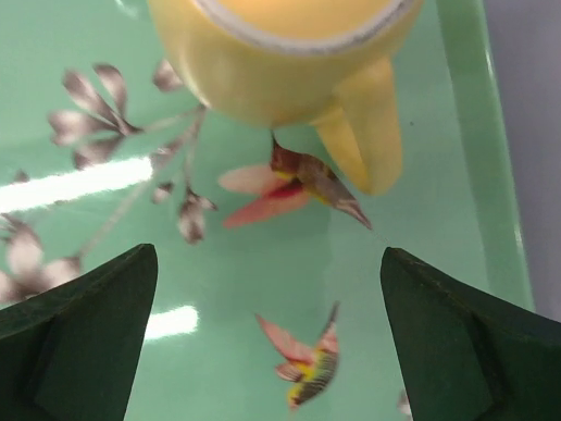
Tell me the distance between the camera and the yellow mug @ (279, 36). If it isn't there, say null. 0.086 m.
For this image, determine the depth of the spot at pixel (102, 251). 0.189 m.
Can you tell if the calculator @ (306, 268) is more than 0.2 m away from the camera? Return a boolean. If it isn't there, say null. null
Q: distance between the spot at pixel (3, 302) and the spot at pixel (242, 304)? 0.106 m.
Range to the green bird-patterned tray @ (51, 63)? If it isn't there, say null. 0.173 m.
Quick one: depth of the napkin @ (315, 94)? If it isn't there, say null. null
